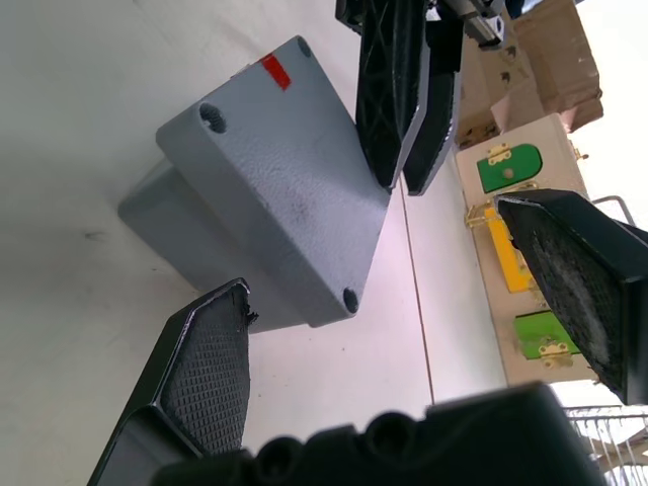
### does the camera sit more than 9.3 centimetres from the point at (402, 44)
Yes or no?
Yes

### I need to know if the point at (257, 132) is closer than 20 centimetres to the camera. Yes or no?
Yes

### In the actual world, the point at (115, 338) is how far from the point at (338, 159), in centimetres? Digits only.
8.9

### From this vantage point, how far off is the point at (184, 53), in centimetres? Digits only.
16.2

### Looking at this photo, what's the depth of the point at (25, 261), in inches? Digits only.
3.9

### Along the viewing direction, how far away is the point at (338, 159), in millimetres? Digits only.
131

